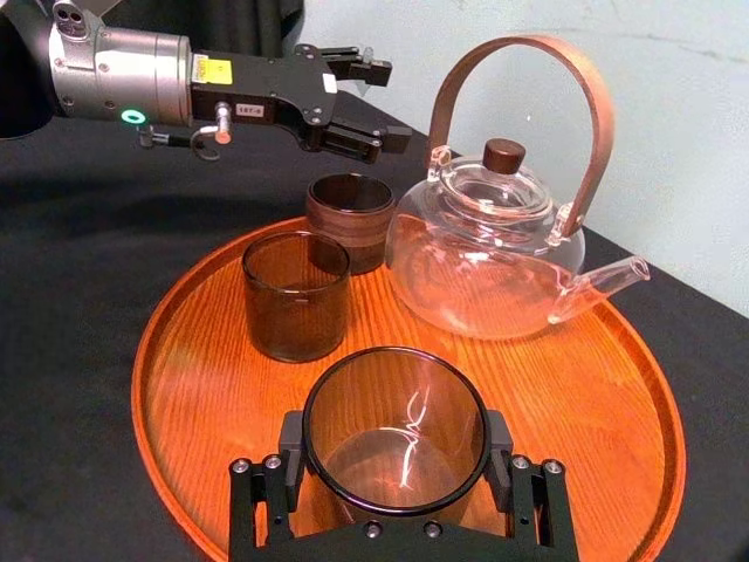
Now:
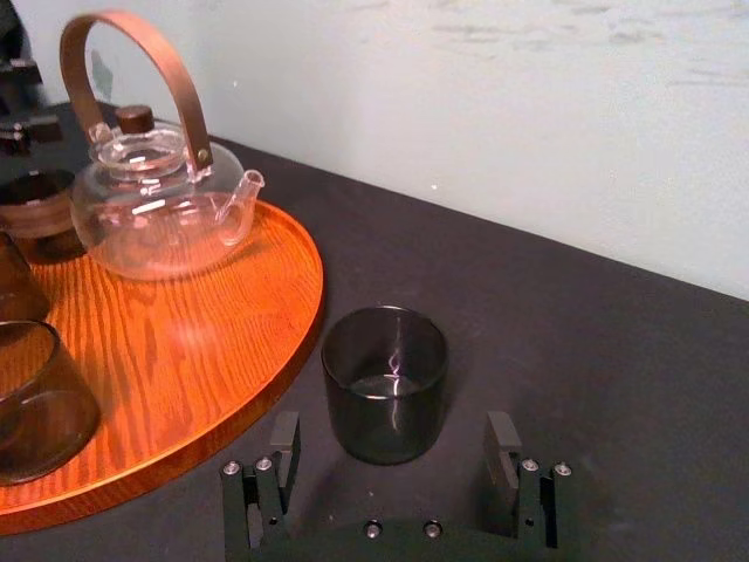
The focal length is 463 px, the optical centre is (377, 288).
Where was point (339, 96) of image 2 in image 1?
[679, 170]
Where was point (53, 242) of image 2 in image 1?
[354, 254]
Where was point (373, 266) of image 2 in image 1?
[717, 402]
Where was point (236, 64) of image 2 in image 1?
[545, 102]
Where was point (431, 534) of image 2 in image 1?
on the gripper
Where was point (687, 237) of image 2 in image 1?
out of view
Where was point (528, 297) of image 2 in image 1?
out of view
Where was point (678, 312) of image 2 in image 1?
out of view
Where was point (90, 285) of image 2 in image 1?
[381, 314]
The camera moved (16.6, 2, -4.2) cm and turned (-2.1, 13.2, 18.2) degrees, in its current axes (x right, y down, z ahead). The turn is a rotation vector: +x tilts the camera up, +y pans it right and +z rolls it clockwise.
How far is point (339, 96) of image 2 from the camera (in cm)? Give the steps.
Match in image 1: (679, 170)
Lens distortion: small
Corrected for the turn = (679, 170) rotated by (2.1, -13.2, -18.2) degrees = (501, 100)
Shift in x = 501 - 339 = 162 px
Pixels from centre = 501 - 377 = 124 px
Depth = (focal length * move right - pixels from centre * move ahead) / shift = (463 * 16.6 - 124 * (-4.2)) / 162 = (7685.8 - (-520.8)) / 162 = 8206.6 / 162 = 50.7 cm
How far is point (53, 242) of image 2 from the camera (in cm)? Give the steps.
Match in image 1: (354, 254)
Lens distortion: small
Corrected for the turn = (354, 254) rotated by (2.1, -13.2, -18.2) degrees = (233, 262)
Shift in x = 233 - 53 = 180 px
Pixels from centre = 233 - 377 = -144 px
Depth = (focal length * move right - pixels from centre * move ahead) / shift = (463 * 16.6 - (-144) * (-4.2)) / 180 = (7685.8 - 604.8) / 180 = 7081 / 180 = 39.3 cm
